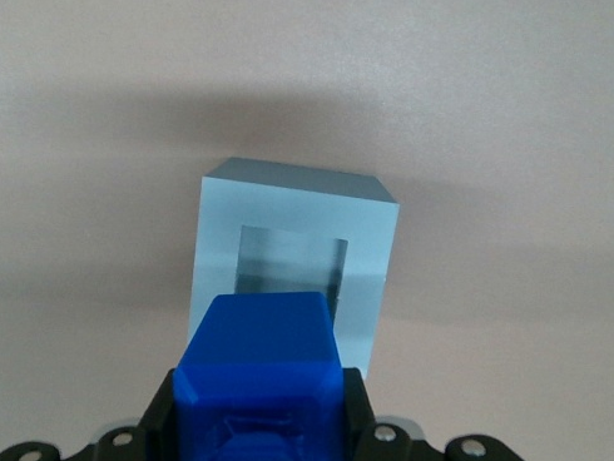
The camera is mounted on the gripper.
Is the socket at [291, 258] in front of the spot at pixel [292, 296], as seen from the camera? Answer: No.
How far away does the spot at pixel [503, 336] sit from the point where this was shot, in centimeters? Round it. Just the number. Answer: 33
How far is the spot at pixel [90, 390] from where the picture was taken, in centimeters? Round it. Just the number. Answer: 34
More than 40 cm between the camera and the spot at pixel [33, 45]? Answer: No.
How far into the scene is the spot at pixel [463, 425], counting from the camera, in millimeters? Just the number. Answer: 344
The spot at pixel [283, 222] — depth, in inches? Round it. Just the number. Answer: 9
